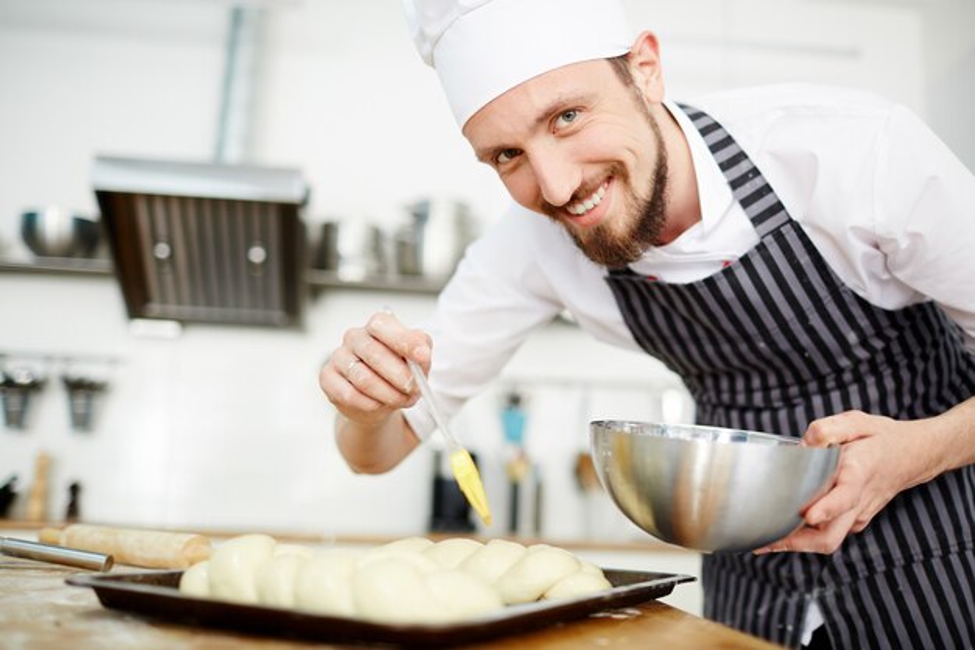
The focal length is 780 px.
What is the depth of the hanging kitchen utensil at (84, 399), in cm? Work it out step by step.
Edges: (83, 376), (83, 431)
Physical size: about 20.3 cm
Apparent size = 431 - 376 = 55 px
Distance = focal length * physical size / apparent size = 780 * 20.3 / 55 = 287.9 cm
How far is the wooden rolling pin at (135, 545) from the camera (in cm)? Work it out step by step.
Edges: (38, 538), (210, 553)
Physical size: about 23.7 cm
Apparent size = sqrt((210 - 38)^2 + (553 - 538)^2) = 173 px
Distance = focal length * physical size / apparent size = 780 * 23.7 / 173 = 106.9 cm
